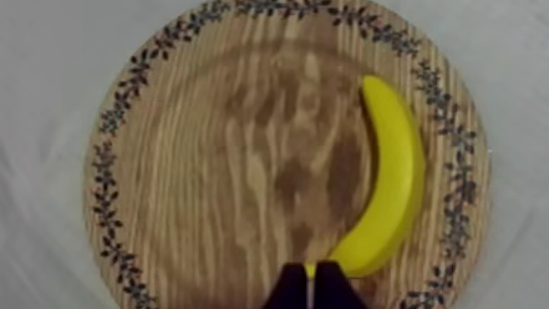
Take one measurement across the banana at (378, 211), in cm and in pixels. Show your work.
Physical size ≈ 13.6 cm
Edge pixels: (366, 276), (401, 95)
Size in the image = √((401 − 366)² + (276 − 95)²) = 184 px
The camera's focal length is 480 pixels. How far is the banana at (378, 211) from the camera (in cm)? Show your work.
Distance = focal length × physical size / size in the image = 480 × 13.6 / 184 = 35.5 cm
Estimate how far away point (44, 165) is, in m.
0.417
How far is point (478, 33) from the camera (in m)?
0.378
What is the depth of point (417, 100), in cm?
36.9
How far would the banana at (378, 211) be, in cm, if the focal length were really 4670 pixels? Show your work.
Distance = focal length × physical size / size in the image = 4670 × 13.6 / 184 = 345.2 cm
